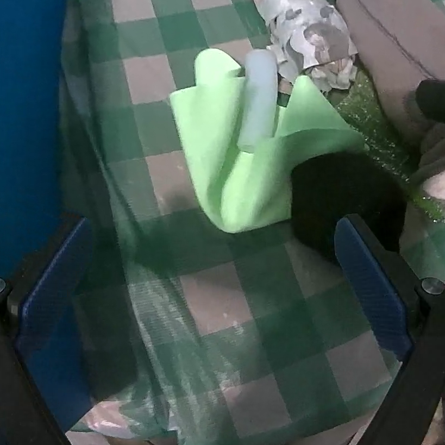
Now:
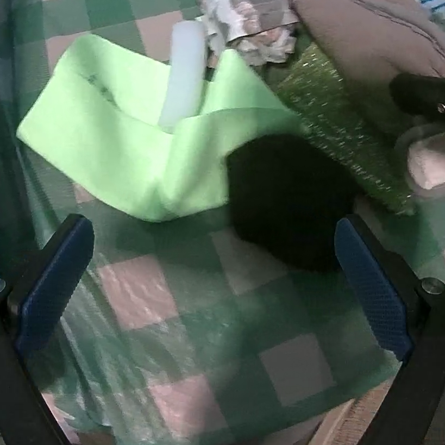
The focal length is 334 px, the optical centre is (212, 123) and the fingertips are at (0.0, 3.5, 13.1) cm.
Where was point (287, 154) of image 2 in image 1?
[345, 168]
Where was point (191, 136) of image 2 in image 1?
[269, 155]
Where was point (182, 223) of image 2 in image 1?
[259, 234]
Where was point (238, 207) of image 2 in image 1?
[299, 218]
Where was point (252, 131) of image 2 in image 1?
[321, 149]
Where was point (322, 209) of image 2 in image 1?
[375, 218]
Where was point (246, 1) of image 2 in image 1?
[318, 33]
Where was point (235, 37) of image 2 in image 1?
[308, 65]
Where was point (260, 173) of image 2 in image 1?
[320, 186]
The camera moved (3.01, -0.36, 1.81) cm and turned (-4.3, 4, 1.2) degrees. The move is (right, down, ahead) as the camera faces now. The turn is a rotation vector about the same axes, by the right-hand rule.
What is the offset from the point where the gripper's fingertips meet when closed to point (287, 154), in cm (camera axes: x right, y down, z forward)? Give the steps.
Same point in image 1: (345, 168)
Lens distortion: too large to triangulate
Estimated depth ≈ 15.0 cm
Right of the camera = (x - centre x) × depth / focal length = (287 - 212) × 15.0 / 334 = 3.4 cm
Down from the camera = (y - centre y) × depth / focal length = (154 - 123) × 15.0 / 334 = 1.4 cm
Offset = (right, down, depth) - fingertips = (3.4, 1.4, 15.0) - (0.0, 3.5, 13.1) = (3.4, -2.1, 1.9) cm
If I closed now, would that point be between the fingertips? no
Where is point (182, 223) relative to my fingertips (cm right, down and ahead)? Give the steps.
Same point in image 1: (259, 234)
Lens distortion: small
Corrected for the turn = (259, 234) rotated by (4.3, -4, -1.2) degrees = (237, 205)
Disparity in x = 237 - 182 = 55 px
Pixels from centre = 237 - 212 = 25 px
Depth = (focal length × move right - pixels from centre × move ahead) / disparity = (334 × 3.01 - 25 × 1.81) / 55 = (1005.34 - 45.25) / 55 = 960.09 / 55 = 17.5 cm
Right of the camera ≈ -1.6 cm
Down from the camera ≈ 5.4 cm
Offset = (right, down, depth) - fingertips = (-1.6, 5.4, 17.5) - (0.0, 3.5, 13.1) = (-1.6, 1.9, 4.4) cm
If I closed now, would that point be between the fingertips? no
